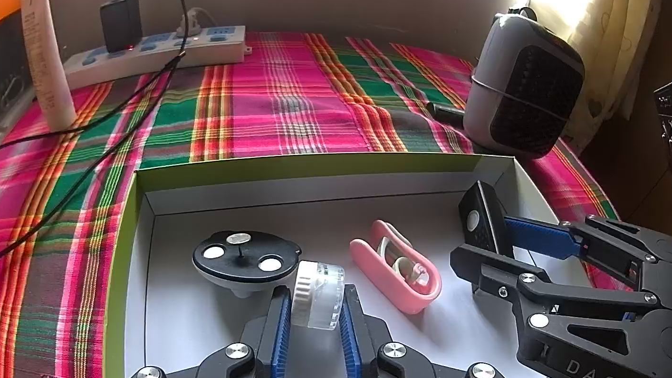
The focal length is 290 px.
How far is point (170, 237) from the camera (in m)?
0.141
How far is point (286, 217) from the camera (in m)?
0.158
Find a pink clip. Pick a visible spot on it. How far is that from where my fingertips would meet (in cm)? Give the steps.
Where the fingertips would meet: at (312, 295), depth ≈ 13.1 cm
Pink clip: at (404, 275), depth ≈ 13.2 cm
Ahead = object depth - fingertip depth = 13.2 - 13.1 = 0.1 cm
Right of the fingertips ≈ 4.3 cm
Down from the fingertips ≈ -0.8 cm
Total distance = √(ahead² + right² + down²) = √(0.1² + 4.3² + (-0.8)²) = 4.4 cm
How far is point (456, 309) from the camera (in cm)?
13.6
